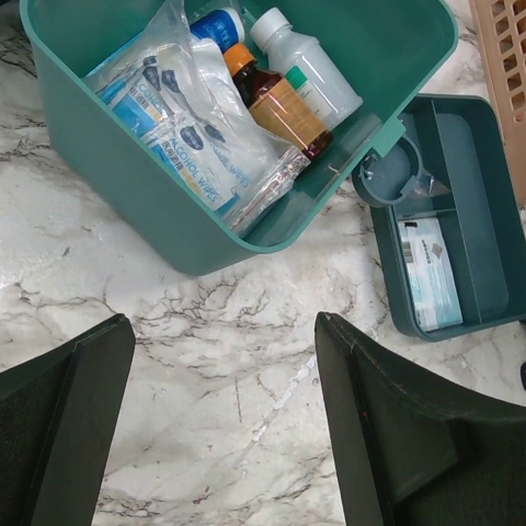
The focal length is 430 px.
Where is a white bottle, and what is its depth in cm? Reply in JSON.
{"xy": [297, 55], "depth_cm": 31.9}
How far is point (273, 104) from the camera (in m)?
0.304
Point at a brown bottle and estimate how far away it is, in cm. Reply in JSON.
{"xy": [279, 110], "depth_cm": 30.5}
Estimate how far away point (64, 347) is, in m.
0.107
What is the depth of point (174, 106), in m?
0.227
